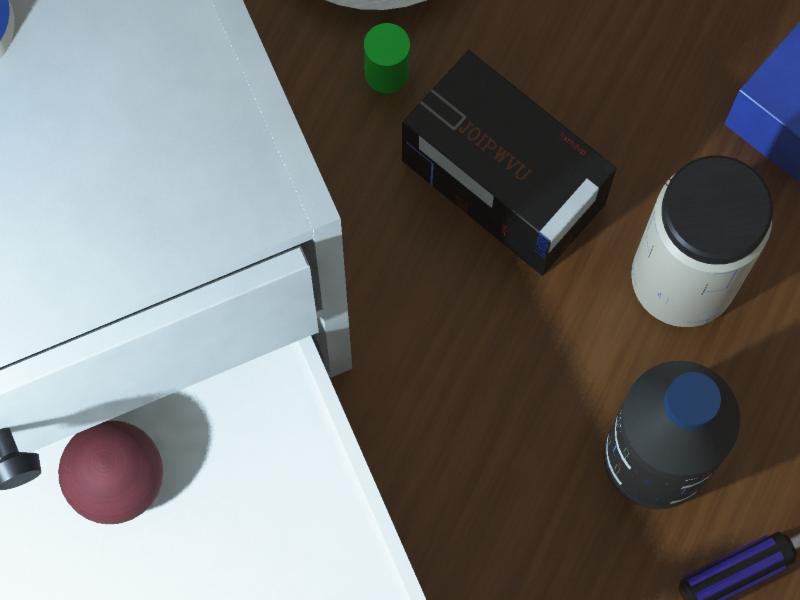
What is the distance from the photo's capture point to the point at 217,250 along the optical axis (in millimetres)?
1012

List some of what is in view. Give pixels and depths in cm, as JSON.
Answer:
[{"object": "bottle", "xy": [671, 434], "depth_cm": 116.4}, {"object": "cylinder", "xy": [386, 57], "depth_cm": 132.3}]

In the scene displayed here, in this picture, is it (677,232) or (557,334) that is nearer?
(677,232)

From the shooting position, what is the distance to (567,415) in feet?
4.30

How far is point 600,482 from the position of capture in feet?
4.26

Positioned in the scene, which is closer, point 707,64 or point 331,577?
point 331,577

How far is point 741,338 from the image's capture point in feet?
4.34

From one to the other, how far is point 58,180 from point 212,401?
0.995 ft

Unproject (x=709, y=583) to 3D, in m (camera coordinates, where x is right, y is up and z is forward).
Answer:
(0.189, -0.173, 1.259)

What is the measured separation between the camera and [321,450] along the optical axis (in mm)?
1285

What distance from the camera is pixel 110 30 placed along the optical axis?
1043 mm

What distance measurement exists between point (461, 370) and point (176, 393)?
0.18 m

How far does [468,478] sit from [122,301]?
0.36 meters

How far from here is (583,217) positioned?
1304mm

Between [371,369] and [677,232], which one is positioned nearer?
[677,232]

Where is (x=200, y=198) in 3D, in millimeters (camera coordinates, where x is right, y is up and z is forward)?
(-99, 50, 1019)

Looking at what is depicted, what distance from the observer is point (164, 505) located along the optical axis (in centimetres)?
127.6

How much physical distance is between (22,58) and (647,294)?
0.45 metres
